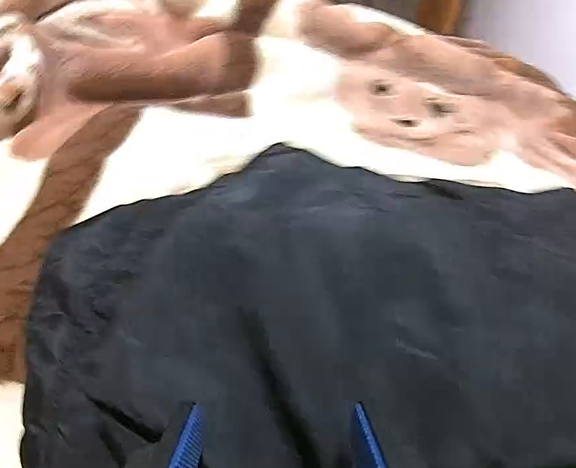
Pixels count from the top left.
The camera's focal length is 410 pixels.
In this picture, how far from the camera is pixel x=158, y=386 in inches? -> 5.2 inches
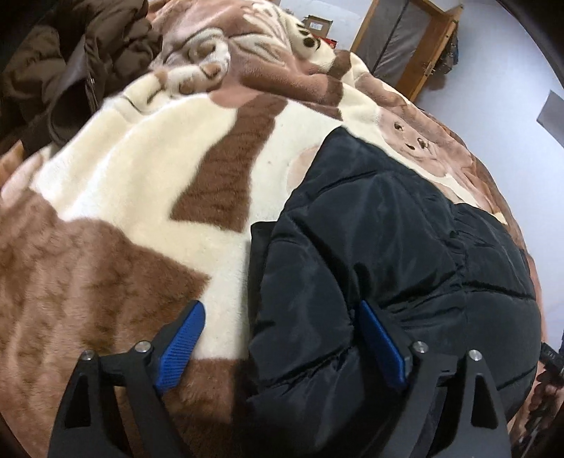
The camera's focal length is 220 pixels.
In this picture, how far from the camera is pixel x=346, y=218 in inches? -> 4.4 inches
